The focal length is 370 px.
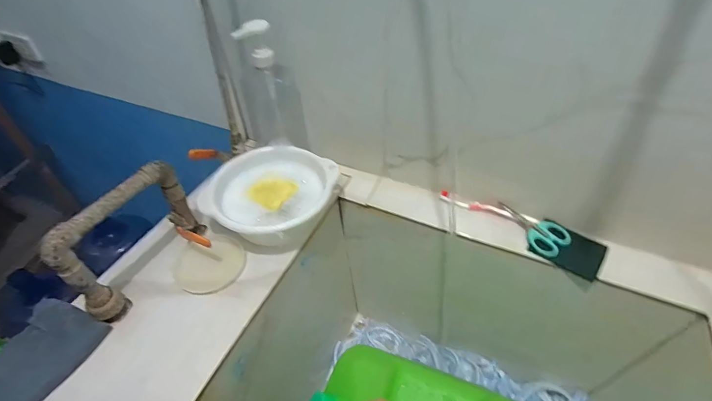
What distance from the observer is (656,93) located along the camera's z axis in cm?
45.1

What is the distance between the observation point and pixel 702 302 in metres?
0.534

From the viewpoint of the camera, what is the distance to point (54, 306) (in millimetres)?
534

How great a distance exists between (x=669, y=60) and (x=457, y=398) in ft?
1.520

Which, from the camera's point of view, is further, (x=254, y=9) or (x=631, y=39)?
(x=254, y=9)

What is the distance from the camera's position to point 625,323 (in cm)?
58.9

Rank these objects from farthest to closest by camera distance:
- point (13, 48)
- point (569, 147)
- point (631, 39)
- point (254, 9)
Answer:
point (13, 48)
point (254, 9)
point (569, 147)
point (631, 39)

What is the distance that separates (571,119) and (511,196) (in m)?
0.161

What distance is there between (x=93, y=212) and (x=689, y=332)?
2.778ft

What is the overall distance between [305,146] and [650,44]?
0.560 m

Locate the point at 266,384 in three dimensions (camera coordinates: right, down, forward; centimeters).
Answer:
(-15.3, 31.7, 62.9)

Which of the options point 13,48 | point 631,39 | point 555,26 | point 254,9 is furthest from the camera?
point 13,48

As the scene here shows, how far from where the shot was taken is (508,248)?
627 millimetres

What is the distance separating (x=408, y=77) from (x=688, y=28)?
1.088 feet

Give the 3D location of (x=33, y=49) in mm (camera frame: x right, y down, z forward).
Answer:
(-1113, -519, 1268)

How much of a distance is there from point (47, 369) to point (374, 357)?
0.433 meters

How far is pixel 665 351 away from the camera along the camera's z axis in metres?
0.583

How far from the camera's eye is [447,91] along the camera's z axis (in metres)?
0.582

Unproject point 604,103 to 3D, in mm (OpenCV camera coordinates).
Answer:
(327, -127, 491)

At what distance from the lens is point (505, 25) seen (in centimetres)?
51.4

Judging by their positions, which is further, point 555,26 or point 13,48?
point 13,48

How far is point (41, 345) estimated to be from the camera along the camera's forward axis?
0.492 m

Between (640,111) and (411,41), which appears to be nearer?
(640,111)
